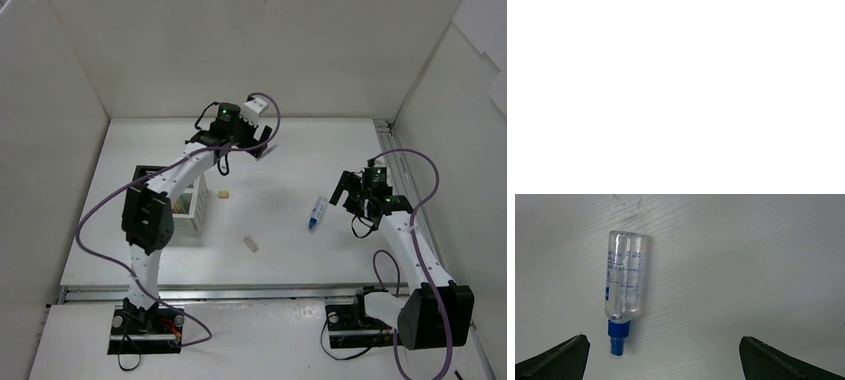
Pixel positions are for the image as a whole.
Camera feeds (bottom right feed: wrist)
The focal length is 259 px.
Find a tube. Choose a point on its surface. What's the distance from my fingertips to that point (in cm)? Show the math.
Where the fingertips would meet: at (662, 341), depth: about 14.9 cm
Tube: at (623, 283), depth: about 24.9 cm
Ahead = object depth - fingertip depth = 24.9 - 14.9 = 10.0 cm
Right of the fingertips: about -3.7 cm
Down from the fingertips: about -4.1 cm
Straight-line distance = sqrt(ahead^2 + right^2 + down^2) = sqrt(10.0^2 + (-3.7)^2 + (-4.1)^2) = 11.4 cm
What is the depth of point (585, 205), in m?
0.27
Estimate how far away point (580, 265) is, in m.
0.29
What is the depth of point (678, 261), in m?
0.26
